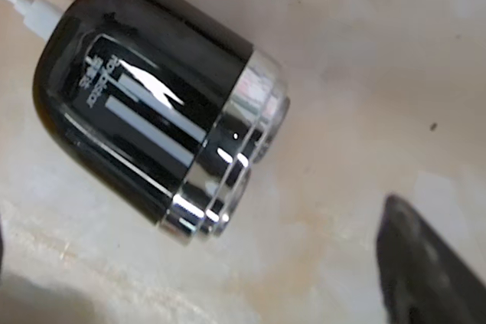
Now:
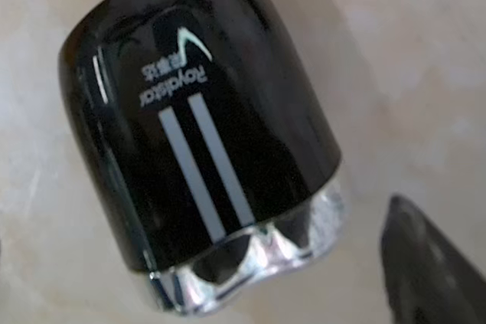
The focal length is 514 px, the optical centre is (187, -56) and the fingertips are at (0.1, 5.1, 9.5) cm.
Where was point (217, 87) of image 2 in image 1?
[128, 60]
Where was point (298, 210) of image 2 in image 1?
[227, 104]
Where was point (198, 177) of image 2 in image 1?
[154, 129]
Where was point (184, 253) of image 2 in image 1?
[173, 186]
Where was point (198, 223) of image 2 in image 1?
[171, 160]
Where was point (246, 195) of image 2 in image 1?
[191, 120]
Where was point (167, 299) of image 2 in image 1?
[190, 230]
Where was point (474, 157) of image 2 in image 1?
out of view
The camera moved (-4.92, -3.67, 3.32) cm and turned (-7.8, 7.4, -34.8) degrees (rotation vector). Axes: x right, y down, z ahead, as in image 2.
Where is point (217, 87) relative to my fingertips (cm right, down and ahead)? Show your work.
Match in image 1: (128, 60)
Lens distortion: small
Corrected for the turn = (128, 60) rotated by (7.8, -7.4, 34.8) degrees = (28, -80)
Parallax in x = 28 - 217 = -189 px
Pixels from centre = 28 - 187 = -159 px
Depth = (focal length * move right - pixels from centre * move ahead) / parallax = (514 * (-4.92) - (-159) * 3.32) / (-189) = (-2528.88 - (-527.88)) / (-189) = -2001 / (-189) = 10.6 cm
Right of the camera ≈ 0.6 cm
Down from the camera ≈ 2.8 cm
From the fingertips = (right, down, depth) - fingertips = (0.6, 2.8, 10.6) - (0.1, 5.1, 9.5) = (0.5, -2.3, 1.1) cm
Would the fingertips close on that exact spot? no
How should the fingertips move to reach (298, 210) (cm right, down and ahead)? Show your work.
Match in image 1: (227, 104)
Lens distortion: small
Corrected for the turn = (227, 104) rotated by (7.8, -7.4, 34.8) degrees = (88, 10)
Parallax in x = 88 - 298 = -210 px
Pixels from centre = 88 - 187 = -99 px
Depth = (focal length * move right - pixels from centre * move ahead) / parallax = (514 * (-4.92) - (-99) * 3.32) / (-210) = (-2528.88 - (-328.68)) / (-210) = -2200.2 / (-210) = 10.5 cm
Right of the camera ≈ 2.3 cm
Down from the camera ≈ 5.1 cm
From the fingertips = (right, down, depth) - fingertips = (2.3, 5.1, 10.5) - (0.1, 5.1, 9.5) = (2.2, 0.0, 1.0) cm
Would the fingertips close on that exact spot? maybe
